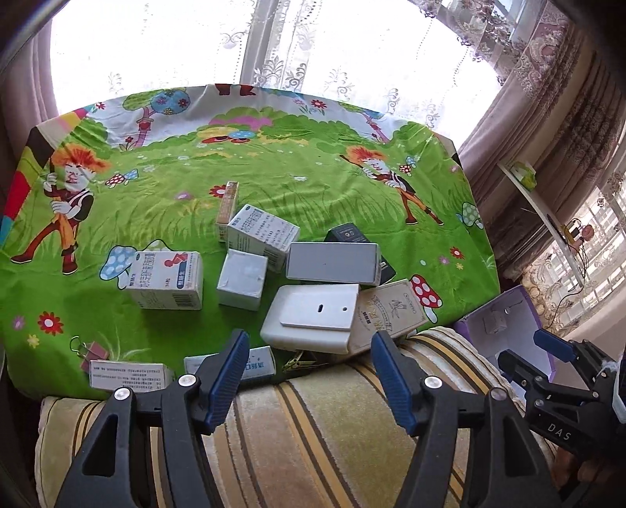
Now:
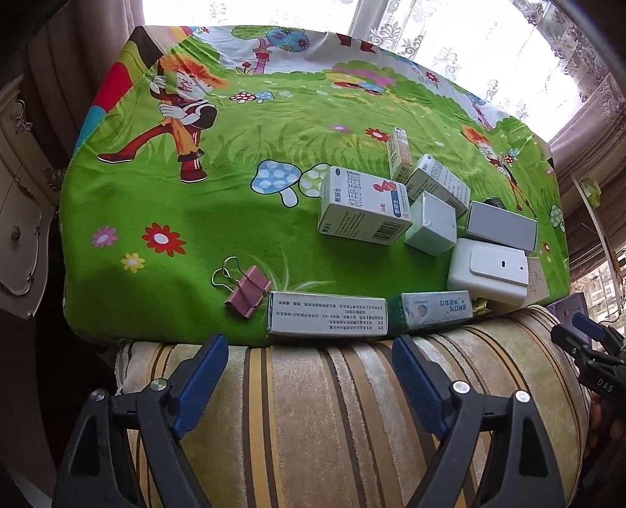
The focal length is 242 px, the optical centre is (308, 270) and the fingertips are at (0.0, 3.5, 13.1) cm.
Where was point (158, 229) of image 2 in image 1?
[47, 316]
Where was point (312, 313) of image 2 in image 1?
[112, 376]
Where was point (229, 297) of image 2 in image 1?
[83, 364]
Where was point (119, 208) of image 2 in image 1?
[25, 301]
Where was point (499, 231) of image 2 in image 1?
[324, 269]
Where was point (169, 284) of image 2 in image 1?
[53, 355]
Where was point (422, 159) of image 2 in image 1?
[238, 213]
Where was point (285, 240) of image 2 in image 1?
[117, 317]
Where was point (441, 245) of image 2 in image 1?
[249, 301]
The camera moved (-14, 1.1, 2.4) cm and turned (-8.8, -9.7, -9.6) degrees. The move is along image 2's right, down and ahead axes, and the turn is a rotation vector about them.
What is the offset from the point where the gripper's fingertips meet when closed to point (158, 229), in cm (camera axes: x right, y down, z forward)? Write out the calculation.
Same point in image 1: (47, 316)
Lens distortion: too large to triangulate
Depth by eye ≈ 16.1 cm
Right of the camera ≈ -11.8 cm
Down from the camera ≈ -3.2 cm
From the fingertips = (right, down, depth) - fingertips = (-11.8, -3.2, 16.1) - (0.0, 3.5, 13.1) = (-11.8, -6.7, 3.0) cm
If I closed now, would that point be between the fingertips? no
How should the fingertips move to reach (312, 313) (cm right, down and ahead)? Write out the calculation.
Same point in image 1: (112, 376)
Lens distortion: too large to triangulate
Depth by eye ≈ 13.7 cm
Right of the camera = (x - centre x) * depth / focal length = (312 - 308) * 13.7 / 242 = 0.2 cm
Down from the camera = (y - centre y) * depth / focal length = (313 - 270) * 13.7 / 242 = 2.4 cm
From the fingertips = (right, down, depth) - fingertips = (0.2, 2.4, 13.7) - (0.0, 3.5, 13.1) = (0.2, -1.1, 0.6) cm
If I closed now, would that point be between the fingertips? maybe
